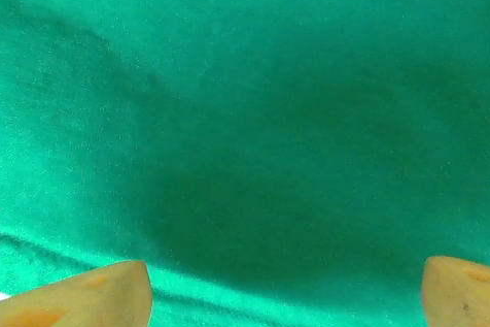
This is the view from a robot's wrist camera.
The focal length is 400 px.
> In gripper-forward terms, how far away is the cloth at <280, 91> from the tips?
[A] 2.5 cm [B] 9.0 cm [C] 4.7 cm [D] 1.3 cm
[C]
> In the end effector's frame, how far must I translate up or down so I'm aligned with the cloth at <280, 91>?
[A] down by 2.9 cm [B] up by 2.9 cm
[B]
